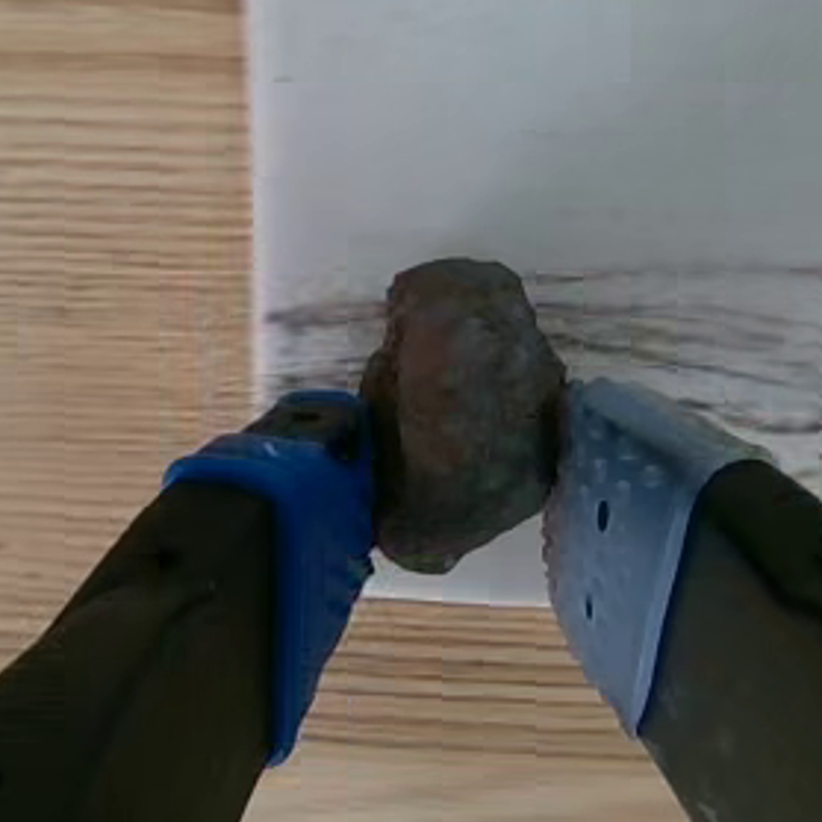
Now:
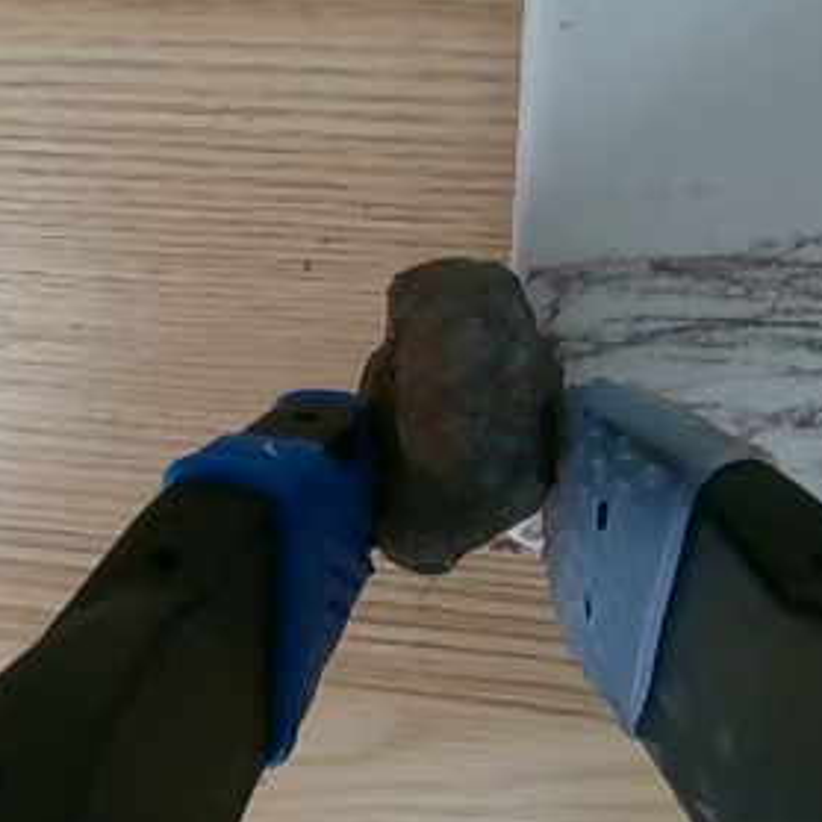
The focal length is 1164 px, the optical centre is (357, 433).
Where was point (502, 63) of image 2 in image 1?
[238, 114]
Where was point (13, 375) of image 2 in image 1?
out of view
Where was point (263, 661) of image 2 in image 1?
on the gripper
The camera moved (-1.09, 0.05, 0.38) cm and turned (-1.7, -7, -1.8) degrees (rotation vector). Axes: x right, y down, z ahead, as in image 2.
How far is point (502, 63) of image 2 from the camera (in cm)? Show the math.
Same point in image 1: (238, 114)
Lens distortion: small
Corrected for the turn = (238, 114) rotated by (1.7, 7, 1.8) degrees = (391, 77)
Disparity in x = 391 - 502 = -111 px
Pixels from centre = 391 - 357 = 34 px
Depth = (focal length · move right - pixels from centre · move ahead) / disparity = (1164 · (-1.09) - 34 · 0.38) / (-111) = (-1268.76 - 12.92) / (-111) = -1281.68 / (-111) = 11.5 cm
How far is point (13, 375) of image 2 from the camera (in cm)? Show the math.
Same point in image 1: out of view, so can't triangulate
Depth ≈ 14.2 cm
